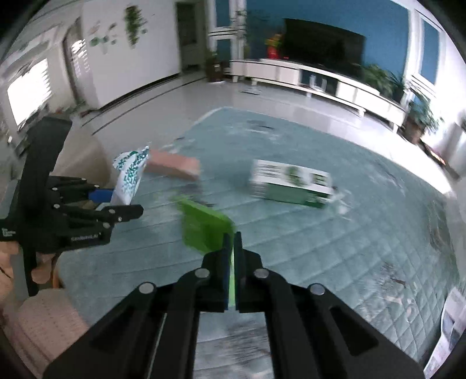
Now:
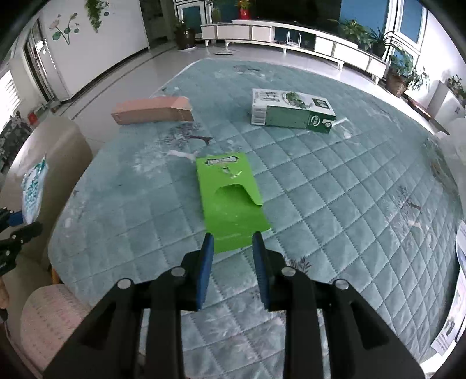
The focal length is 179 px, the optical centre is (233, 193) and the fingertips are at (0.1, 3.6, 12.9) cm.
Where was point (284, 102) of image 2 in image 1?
[283, 179]
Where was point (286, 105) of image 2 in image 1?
[284, 183]
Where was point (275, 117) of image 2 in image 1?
[273, 192]
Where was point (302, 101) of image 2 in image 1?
[300, 177]
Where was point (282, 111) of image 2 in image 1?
[280, 188]
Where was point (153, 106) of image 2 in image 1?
[164, 163]
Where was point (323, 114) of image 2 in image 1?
[319, 192]
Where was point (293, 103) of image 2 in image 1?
[291, 180]
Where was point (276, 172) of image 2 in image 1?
[262, 248]
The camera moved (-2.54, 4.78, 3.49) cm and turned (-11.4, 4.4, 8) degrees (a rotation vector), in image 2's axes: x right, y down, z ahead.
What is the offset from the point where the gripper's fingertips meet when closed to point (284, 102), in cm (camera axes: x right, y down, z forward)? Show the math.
Same point in image 1: (283, 179)
Lens distortion: too large to triangulate
Depth ~ 22.7 cm
Right of the camera ~ 7.4 cm
Down from the camera ~ -13.3 cm
From the fingertips = (right, down, depth) - fingertips = (7.4, -13.3, 22.7) - (0.1, 3.6, 12.9) = (7.3, -16.9, 9.8) cm
Between the fingers? no
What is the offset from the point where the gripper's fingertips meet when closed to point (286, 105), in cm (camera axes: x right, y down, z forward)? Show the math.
Same point in image 1: (284, 183)
Lens distortion: too large to triangulate
Depth ~ 22.3 cm
Right of the camera ~ 7.5 cm
Down from the camera ~ -12.4 cm
From the fingertips = (right, down, depth) - fingertips = (7.5, -12.4, 22.3) - (0.1, 3.6, 12.9) = (7.4, -16.0, 9.4) cm
Between the fingers? no
